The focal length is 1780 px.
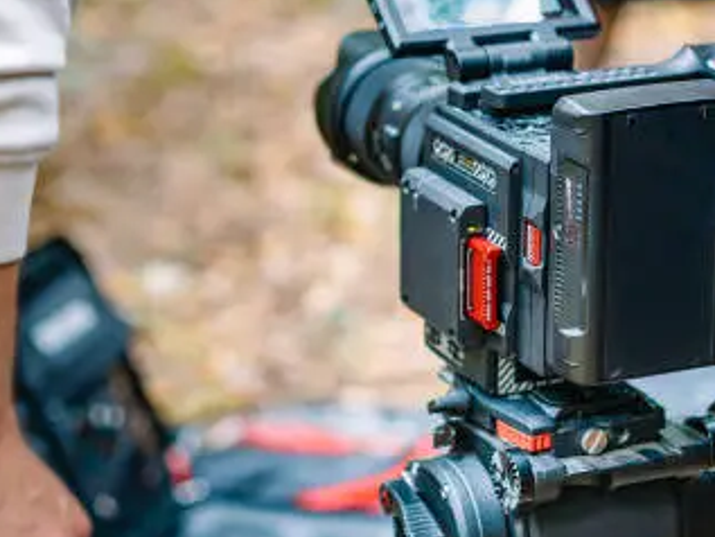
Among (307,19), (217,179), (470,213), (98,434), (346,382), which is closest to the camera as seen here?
(470,213)

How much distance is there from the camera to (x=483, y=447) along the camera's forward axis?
146 cm

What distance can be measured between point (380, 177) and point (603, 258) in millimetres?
477

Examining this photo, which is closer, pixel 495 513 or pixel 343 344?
pixel 495 513

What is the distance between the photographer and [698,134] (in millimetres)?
1292

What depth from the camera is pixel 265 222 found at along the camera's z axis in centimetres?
458

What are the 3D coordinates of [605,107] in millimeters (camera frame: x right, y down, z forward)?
(177, -115, 1265)

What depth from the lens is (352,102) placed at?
171 centimetres

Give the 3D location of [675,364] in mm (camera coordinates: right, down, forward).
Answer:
(241, 73, 1345)

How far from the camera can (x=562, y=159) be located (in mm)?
1296

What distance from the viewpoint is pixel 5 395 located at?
54.4 inches

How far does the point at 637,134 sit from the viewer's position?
127 centimetres

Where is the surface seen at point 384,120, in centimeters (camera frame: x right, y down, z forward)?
(2, -14, 164)

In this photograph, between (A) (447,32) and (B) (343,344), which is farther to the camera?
(B) (343,344)

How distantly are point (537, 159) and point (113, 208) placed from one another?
3450mm

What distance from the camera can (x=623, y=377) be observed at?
133 centimetres

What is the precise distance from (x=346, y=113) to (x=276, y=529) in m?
1.26

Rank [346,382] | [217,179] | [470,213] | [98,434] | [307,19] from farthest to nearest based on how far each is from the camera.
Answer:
[307,19] > [217,179] > [346,382] > [98,434] > [470,213]

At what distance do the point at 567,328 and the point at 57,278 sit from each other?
170 cm

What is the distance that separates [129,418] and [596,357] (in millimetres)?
1686

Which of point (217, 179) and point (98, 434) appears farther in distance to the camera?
point (217, 179)

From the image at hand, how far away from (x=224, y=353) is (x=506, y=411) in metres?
2.54

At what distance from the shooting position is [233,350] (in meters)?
3.94
